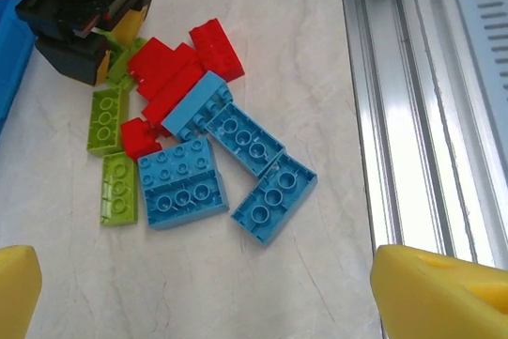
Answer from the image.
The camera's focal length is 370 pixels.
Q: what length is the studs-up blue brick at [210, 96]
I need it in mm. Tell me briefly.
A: Measured along its longest side, the studs-up blue brick at [210, 96] is about 62 mm.
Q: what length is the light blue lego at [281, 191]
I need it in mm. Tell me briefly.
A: Measured along its longest side, the light blue lego at [281, 191] is about 63 mm.
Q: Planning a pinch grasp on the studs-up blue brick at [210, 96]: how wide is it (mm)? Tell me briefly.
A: Width-wise, the studs-up blue brick at [210, 96] comes in at 30 mm.
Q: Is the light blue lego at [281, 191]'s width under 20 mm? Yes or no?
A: No.
